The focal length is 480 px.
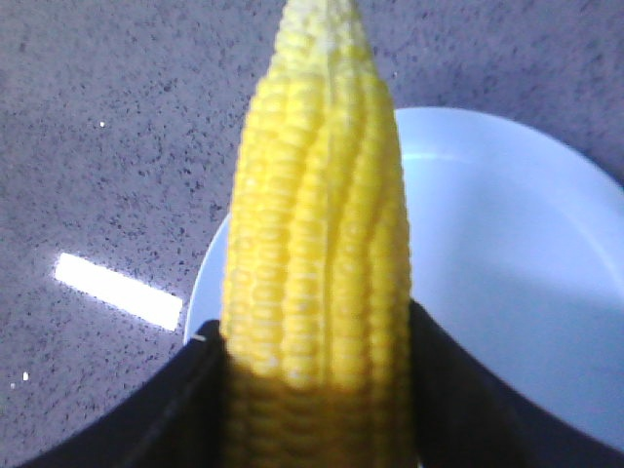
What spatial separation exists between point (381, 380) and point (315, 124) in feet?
0.174

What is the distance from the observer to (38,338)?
0.964 ft

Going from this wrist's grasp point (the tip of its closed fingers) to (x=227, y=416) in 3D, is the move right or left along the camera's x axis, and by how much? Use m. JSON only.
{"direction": "left", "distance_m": 0.019}

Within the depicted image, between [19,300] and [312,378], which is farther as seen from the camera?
[19,300]

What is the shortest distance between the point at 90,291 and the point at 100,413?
0.226 feet

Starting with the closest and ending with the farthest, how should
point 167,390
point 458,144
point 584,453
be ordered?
point 584,453 → point 167,390 → point 458,144

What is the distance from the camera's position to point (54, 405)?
27.4 cm

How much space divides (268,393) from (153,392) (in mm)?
21

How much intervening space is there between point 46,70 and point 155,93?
126 millimetres

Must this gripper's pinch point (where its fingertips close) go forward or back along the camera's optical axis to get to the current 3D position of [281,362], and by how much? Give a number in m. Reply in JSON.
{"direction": "back", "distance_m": 0.026}

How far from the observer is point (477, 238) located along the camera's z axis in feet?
0.597

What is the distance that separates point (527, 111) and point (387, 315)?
130 mm

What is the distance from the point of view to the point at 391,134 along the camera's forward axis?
0.351 ft

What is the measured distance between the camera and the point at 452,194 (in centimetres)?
18.9

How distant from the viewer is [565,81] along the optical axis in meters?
0.184

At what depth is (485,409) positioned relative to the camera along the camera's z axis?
7.4cm

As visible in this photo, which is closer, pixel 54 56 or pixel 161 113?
pixel 161 113

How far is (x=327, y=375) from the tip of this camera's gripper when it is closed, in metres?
0.027

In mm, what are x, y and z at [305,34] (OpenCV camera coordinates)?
(-1, -42, 108)

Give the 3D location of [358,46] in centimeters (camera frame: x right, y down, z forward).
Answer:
(1.1, -4.0, 10.9)

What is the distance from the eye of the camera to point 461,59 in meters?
0.207

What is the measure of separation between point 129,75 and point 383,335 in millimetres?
282

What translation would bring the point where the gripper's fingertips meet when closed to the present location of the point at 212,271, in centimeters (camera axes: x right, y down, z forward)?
(-4.8, -0.9, 10.5)

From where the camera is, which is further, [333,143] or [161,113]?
[161,113]

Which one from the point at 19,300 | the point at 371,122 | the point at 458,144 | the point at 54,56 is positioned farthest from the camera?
the point at 54,56

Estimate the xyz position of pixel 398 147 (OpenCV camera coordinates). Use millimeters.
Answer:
(20, -17, 110)

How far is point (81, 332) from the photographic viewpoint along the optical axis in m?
0.277
